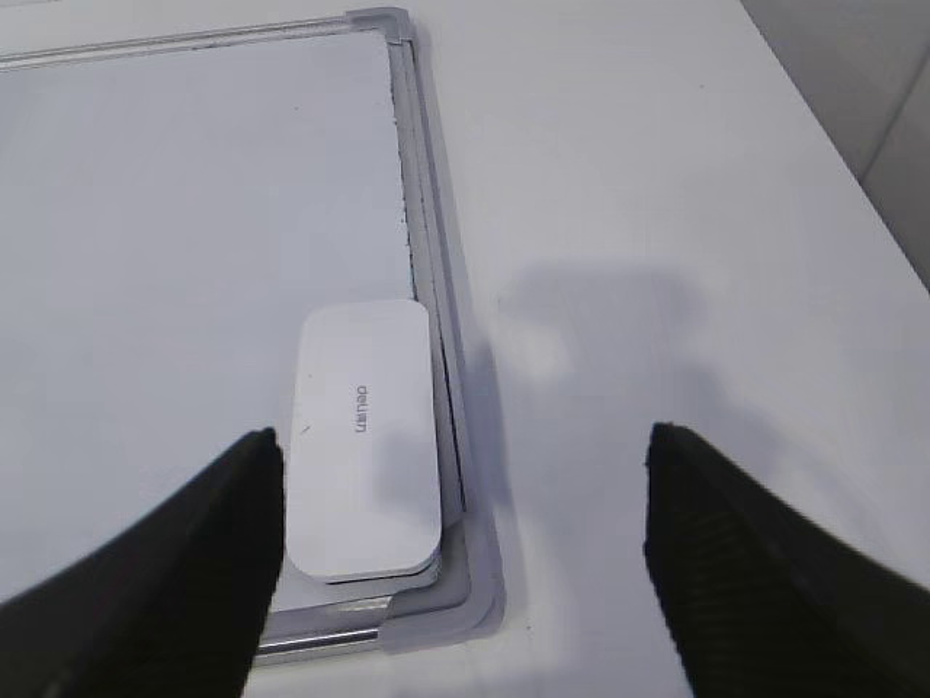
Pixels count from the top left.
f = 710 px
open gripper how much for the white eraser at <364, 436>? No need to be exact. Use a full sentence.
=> Measured across, the white eraser at <364, 436> comes to 0.06 meters.
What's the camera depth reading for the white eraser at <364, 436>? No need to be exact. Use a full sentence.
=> The z-distance from the camera to the white eraser at <364, 436> is 0.30 meters.
